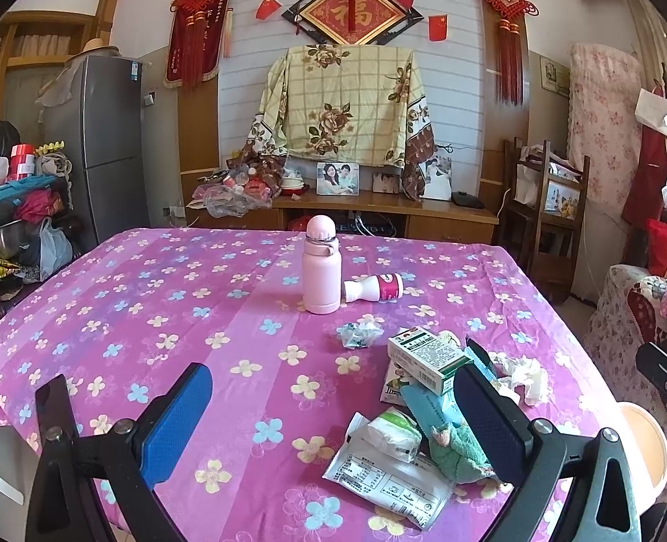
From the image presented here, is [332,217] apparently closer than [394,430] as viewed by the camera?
No

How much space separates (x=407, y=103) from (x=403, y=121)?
0.117 metres

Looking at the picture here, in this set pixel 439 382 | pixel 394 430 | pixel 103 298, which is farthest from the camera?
pixel 103 298

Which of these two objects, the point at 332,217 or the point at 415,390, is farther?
the point at 332,217

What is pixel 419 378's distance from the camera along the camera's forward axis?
289 millimetres

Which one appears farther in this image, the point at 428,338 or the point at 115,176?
the point at 115,176

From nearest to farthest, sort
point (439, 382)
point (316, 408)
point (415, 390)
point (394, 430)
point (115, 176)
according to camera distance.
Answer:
point (394, 430) → point (439, 382) → point (415, 390) → point (316, 408) → point (115, 176)

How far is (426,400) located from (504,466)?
236 mm

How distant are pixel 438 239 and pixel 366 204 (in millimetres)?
454

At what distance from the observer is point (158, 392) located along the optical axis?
31.3cm

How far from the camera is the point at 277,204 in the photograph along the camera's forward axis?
59.38 inches

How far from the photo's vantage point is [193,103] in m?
1.561

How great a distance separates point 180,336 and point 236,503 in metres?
0.306

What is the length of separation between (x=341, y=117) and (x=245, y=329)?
4.735 feet

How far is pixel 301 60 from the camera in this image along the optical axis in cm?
133.3

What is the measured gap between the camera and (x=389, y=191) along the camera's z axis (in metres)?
1.737

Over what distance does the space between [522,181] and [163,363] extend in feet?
6.206

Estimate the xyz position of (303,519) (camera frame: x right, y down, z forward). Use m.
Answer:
(-0.027, 0.229, 0.188)

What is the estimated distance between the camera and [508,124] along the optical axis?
144.2cm

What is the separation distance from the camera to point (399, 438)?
0.735ft

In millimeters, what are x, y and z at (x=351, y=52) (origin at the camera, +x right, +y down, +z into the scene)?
(107, -1271, 1293)

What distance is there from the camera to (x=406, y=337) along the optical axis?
339mm

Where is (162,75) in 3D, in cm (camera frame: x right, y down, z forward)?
(-126.8, -149.0, 147.3)
